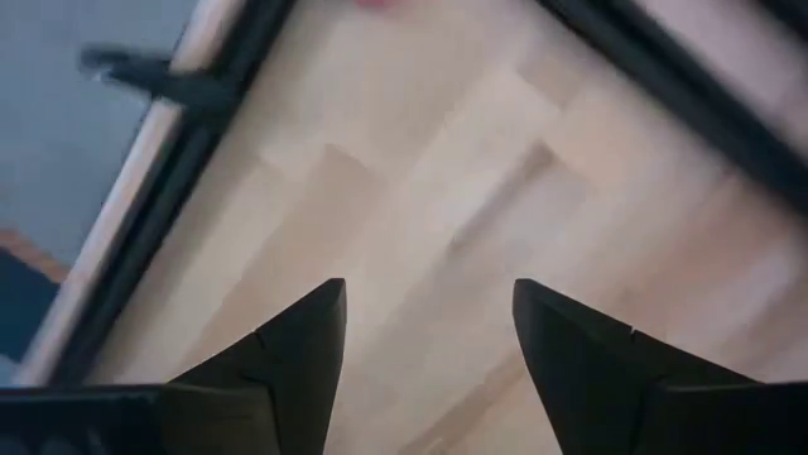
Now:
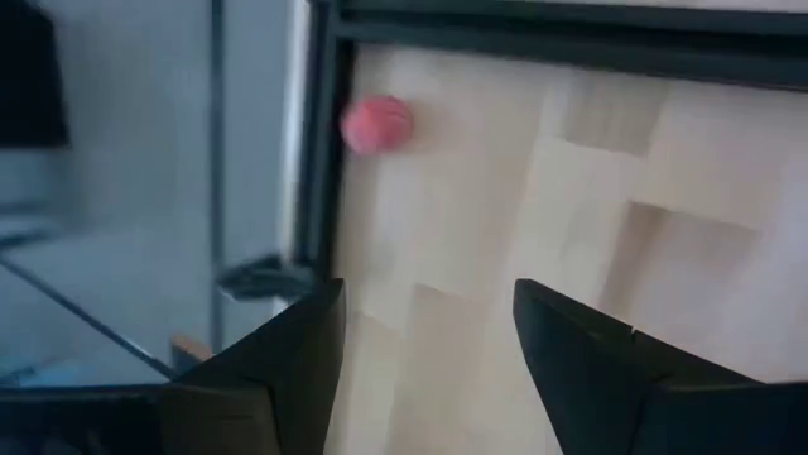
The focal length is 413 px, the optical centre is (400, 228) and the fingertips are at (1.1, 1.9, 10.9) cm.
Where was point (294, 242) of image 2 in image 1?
[215, 49]
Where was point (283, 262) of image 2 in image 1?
[188, 67]
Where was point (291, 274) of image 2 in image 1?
[193, 82]
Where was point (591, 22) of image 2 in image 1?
out of view
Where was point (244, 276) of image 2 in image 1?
[123, 61]
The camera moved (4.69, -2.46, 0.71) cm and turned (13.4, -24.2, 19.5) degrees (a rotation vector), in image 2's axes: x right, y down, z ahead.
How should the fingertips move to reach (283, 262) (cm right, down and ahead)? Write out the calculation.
Match in image 1: (188, 67)
Lens distortion: small
Corrected for the turn = (188, 67) rotated by (-13.4, 24.2, -19.5) degrees = (362, 222)
Shift in x = 362 - 283 = 79 px
Pixels from centre = 362 - 400 = -38 px
Depth = (focal length * move right - pixels from centre * move ahead) / shift = (413 * 4.69 - (-38) * 0.71) / 79 = (1936.97 - (-26.98)) / 79 = 1963.95 / 79 = 24.9 cm
Right of the camera = (x - centre x) * depth / focal length = (283 - 400) * 24.9 / 413 = -7.1 cm
Down from the camera = (y - centre y) * depth / focal length = (262 - 228) * 24.9 / 413 = 2.0 cm
From the fingertips = (right, down, depth) - fingertips = (-7.1, 2.0, 24.9) - (1.1, 1.9, 10.9) = (-8.2, 0.1, 14.0) cm
If I closed now, would that point be between the fingertips? no
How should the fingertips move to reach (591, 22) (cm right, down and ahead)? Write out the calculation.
Match in image 1: out of view, so can't triangulate
Depth: about 14.5 cm
Right of the camera = (x - centre x) * depth / focal length = (591 - 400) * 14.5 / 413 = 6.7 cm
Down from the camera = (y - centre y) * depth / focal length = (22 - 228) * 14.5 / 413 = -7.2 cm
From the fingertips = (right, down, depth) - fingertips = (6.7, -7.2, 14.5) - (1.1, 1.9, 10.9) = (5.6, -9.1, 3.6) cm
If I closed now, would that point be between the fingertips? no
